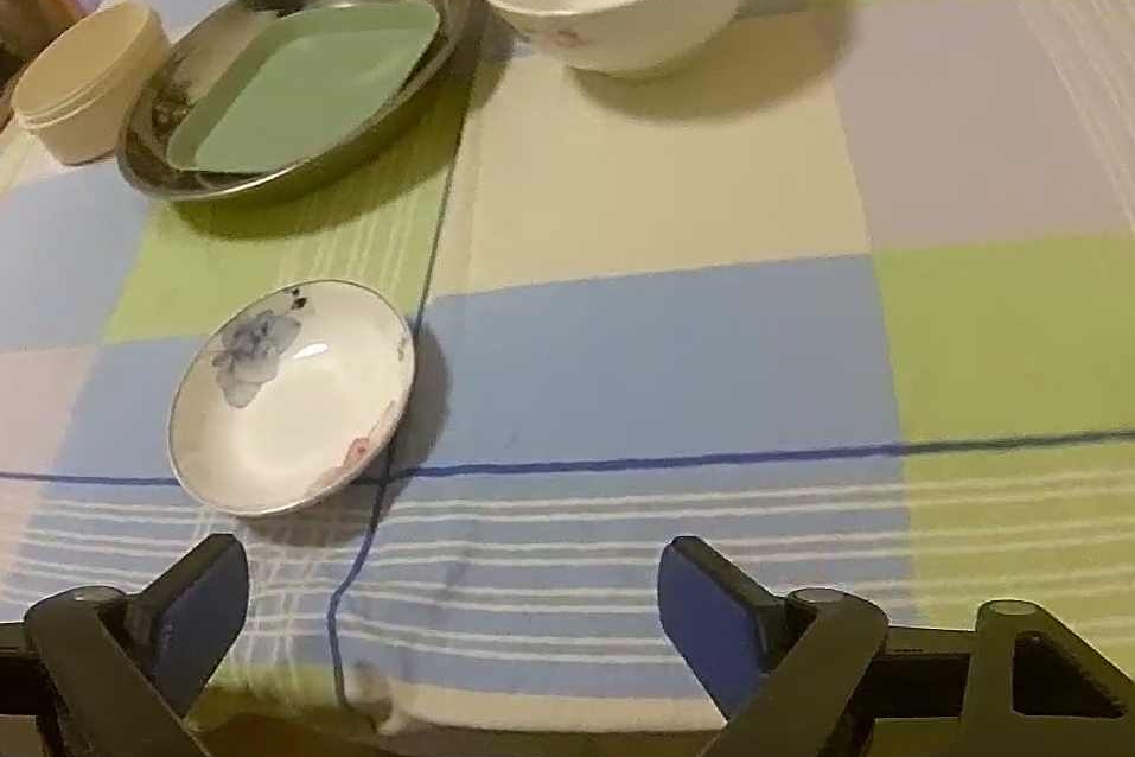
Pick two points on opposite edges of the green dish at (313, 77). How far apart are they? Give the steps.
True size: about 15.4 cm
Opposite edges: (196, 170), (408, 1)
Size in pixels = sqrt((408 - 196)^2 + (170 - 1)^2) = 271 px
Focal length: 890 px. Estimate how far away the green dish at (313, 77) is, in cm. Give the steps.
Distance = focal length * true size / size in pixels = 890 * 15.4 / 271 = 50.6 cm
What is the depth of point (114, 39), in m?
0.570
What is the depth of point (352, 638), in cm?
27.3
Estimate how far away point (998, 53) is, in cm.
30.3
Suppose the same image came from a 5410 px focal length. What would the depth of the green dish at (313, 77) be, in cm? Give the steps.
Distance = focal length * true size / size in pixels = 5410 * 15.4 / 271 = 307.4 cm
